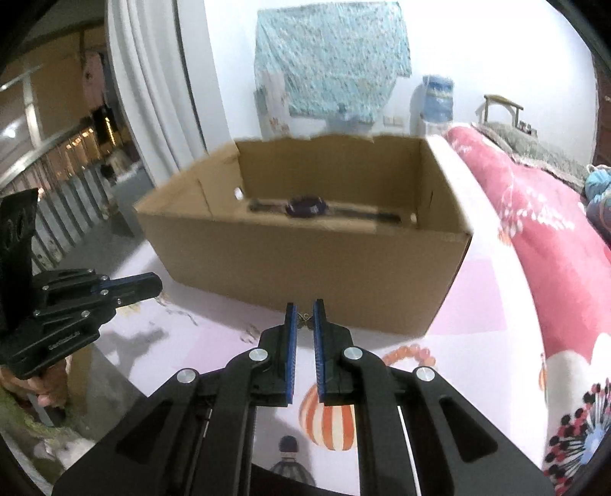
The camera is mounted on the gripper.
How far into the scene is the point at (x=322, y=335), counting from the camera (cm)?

Maybe 9.4 centimetres.

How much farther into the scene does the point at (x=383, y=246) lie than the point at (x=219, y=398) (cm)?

Around 6.0 centimetres deeper.

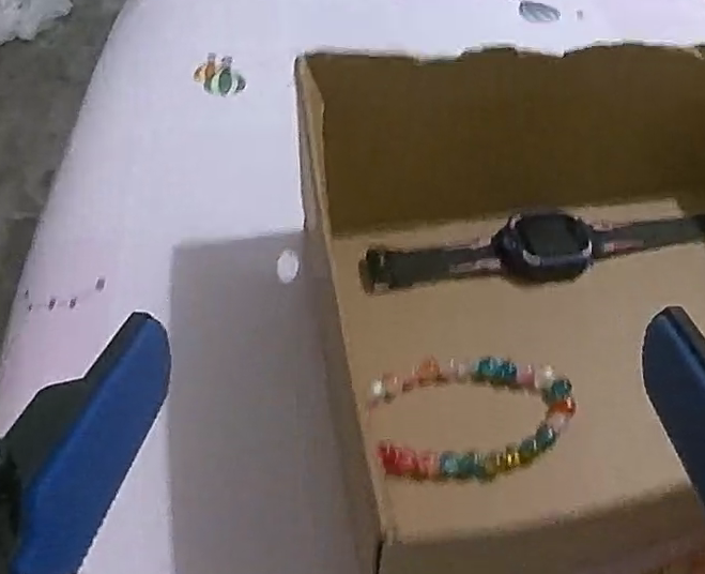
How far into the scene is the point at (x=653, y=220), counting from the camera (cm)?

Maybe 37.0 centimetres.

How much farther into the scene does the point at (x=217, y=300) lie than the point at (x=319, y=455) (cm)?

Around 4.9 centimetres deeper.

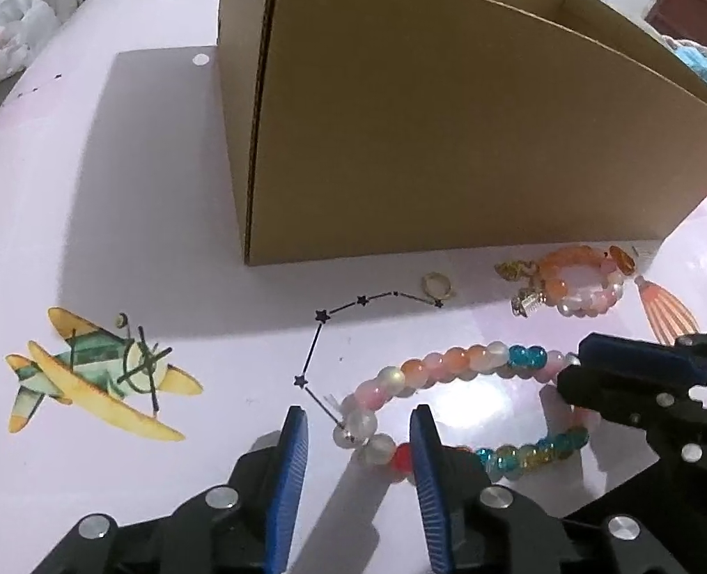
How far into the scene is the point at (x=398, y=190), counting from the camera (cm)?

Maybe 15.5 centimetres.

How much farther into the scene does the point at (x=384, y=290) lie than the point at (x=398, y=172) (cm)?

Around 3.1 centimetres deeper.

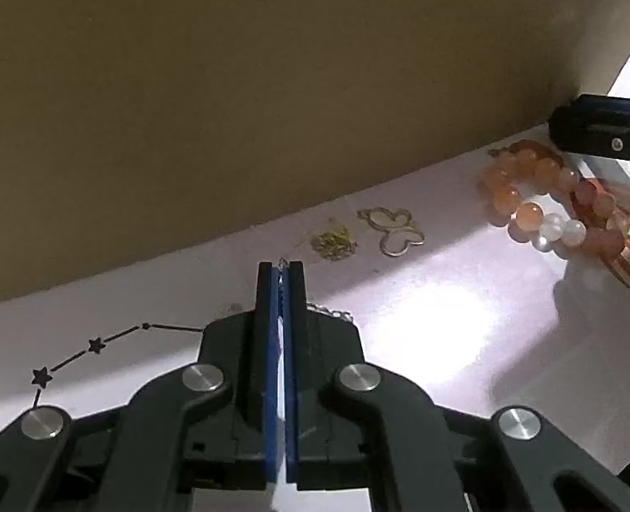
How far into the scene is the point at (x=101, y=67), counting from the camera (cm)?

Maybe 8.5 centimetres.

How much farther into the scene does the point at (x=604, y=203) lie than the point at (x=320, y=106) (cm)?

Around 5.8 centimetres deeper.

